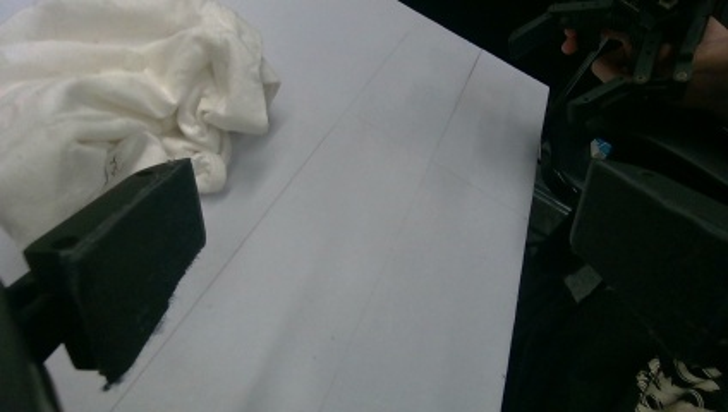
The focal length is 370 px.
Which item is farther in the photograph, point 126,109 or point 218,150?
point 218,150

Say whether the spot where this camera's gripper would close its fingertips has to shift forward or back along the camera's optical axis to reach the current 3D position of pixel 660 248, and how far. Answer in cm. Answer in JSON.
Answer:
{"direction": "back", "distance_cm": 4.0}

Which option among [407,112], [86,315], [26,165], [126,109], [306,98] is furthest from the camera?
[407,112]

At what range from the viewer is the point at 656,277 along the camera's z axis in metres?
0.069

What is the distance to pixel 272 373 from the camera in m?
0.208

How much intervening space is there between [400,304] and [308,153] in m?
0.140

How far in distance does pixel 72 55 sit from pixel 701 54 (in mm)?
426

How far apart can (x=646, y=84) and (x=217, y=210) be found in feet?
1.035

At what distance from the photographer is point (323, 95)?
0.349 metres

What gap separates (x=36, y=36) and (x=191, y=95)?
0.273ft

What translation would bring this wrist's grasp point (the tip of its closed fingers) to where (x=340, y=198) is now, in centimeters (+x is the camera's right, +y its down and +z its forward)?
(-2.3, -0.2, 18.4)

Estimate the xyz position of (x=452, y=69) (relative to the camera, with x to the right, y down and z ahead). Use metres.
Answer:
(0.107, -0.166, 0.451)

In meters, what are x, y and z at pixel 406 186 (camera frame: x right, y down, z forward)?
(0.036, -0.017, 0.322)

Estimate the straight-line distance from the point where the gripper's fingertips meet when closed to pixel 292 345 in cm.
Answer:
14.9

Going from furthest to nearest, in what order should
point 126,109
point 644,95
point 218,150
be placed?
point 644,95
point 218,150
point 126,109

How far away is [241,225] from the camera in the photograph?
0.250 metres

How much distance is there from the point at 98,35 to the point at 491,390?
1.105 feet

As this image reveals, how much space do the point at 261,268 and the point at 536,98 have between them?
414 mm

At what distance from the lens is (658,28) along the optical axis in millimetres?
275

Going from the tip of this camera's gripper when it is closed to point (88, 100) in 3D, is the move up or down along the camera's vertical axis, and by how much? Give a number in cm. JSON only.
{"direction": "up", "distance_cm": 4.8}

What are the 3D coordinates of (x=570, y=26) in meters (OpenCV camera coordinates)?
(0.180, -0.156, 0.321)

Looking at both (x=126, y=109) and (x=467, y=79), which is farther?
(x=467, y=79)

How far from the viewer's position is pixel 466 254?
0.994 feet

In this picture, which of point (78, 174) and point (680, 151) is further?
point (680, 151)

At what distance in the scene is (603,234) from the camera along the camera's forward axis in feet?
0.260

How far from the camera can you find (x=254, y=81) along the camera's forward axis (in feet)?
0.779

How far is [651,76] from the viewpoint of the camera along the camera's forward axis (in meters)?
0.266
